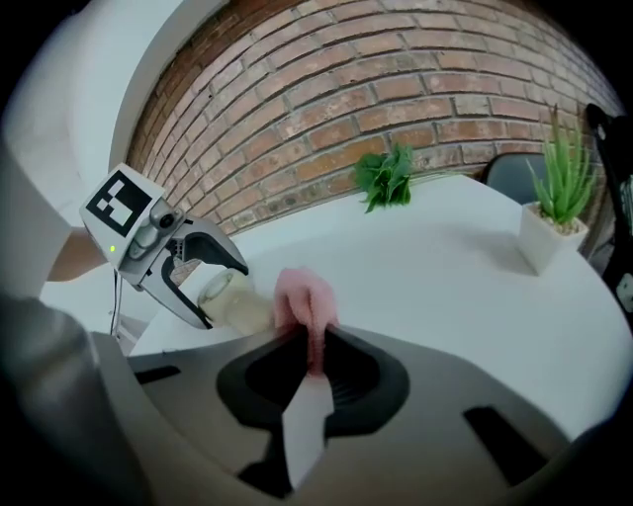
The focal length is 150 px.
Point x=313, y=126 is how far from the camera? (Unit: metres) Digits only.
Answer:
0.289
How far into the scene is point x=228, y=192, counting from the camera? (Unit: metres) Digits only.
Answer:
0.435
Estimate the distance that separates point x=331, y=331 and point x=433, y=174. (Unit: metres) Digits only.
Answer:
0.409
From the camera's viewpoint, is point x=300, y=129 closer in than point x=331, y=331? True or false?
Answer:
false
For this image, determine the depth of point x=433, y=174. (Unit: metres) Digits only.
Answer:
0.284
